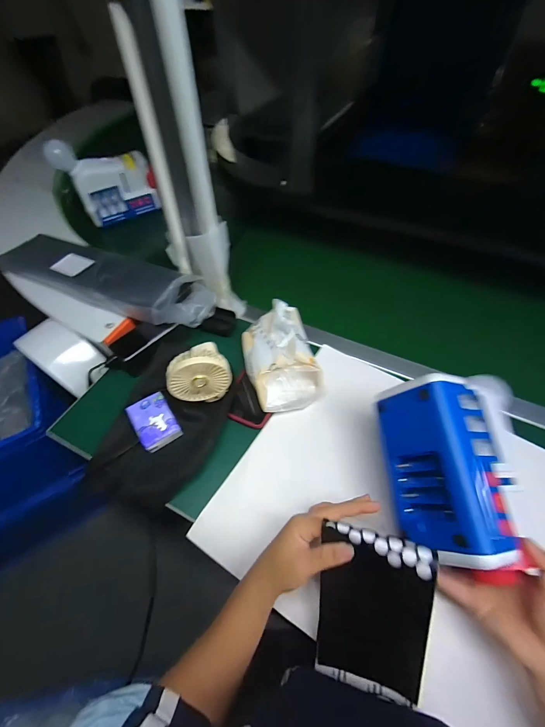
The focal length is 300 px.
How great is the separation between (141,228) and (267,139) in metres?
0.610

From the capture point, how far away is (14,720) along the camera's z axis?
2.169 ft

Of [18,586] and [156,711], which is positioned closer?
[156,711]

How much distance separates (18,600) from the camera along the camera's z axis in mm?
1137

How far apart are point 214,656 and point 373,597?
181 mm

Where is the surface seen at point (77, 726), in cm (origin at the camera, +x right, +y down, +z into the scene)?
(-17.1, 31.9, 26.7)

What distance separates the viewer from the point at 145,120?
0.396 m

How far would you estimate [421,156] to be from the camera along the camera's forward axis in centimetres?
149.7

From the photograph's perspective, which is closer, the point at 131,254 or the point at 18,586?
the point at 131,254

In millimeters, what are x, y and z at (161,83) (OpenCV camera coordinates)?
(-129, -327, 354)

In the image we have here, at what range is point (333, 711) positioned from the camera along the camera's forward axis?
11.00 inches

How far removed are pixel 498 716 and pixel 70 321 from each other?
0.805 meters

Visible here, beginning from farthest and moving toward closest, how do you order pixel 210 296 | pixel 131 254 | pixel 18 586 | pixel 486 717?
pixel 18 586
pixel 131 254
pixel 210 296
pixel 486 717

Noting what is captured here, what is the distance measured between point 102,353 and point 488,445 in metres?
0.618

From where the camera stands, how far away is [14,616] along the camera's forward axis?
112.3 centimetres

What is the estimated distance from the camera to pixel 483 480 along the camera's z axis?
282mm

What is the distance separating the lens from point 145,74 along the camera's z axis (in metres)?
0.362

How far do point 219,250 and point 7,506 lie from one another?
1.304m

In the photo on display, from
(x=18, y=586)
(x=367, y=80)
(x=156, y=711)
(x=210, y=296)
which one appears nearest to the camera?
(x=156, y=711)

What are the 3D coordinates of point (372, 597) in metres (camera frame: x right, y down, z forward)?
(0.115, 0.267, 0.347)

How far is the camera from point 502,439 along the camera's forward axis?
47.4cm

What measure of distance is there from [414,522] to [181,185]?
20.86 inches
